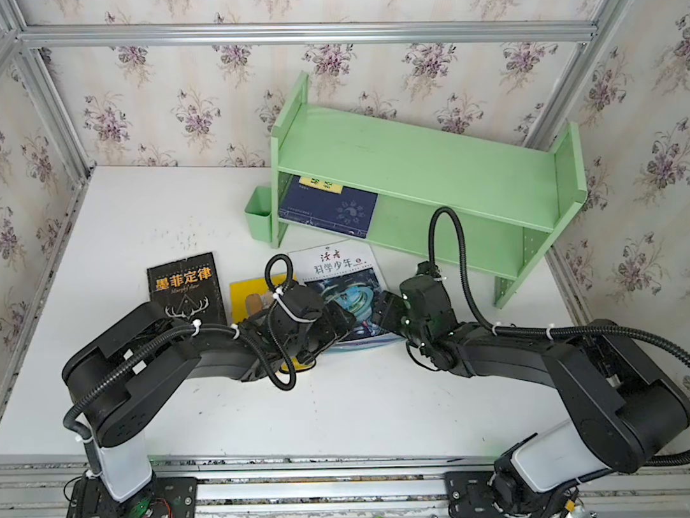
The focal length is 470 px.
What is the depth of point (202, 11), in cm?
100.2
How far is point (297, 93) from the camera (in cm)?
86.7
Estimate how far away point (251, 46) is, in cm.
106.4
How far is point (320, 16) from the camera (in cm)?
101.1
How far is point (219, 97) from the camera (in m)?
1.143
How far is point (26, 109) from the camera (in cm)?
103.3
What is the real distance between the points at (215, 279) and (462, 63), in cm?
75.0
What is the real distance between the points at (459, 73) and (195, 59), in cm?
61.9
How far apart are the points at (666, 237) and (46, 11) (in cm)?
130.7
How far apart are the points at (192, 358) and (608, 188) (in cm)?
95.3
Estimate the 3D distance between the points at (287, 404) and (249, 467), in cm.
12.0
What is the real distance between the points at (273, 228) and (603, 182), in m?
0.722
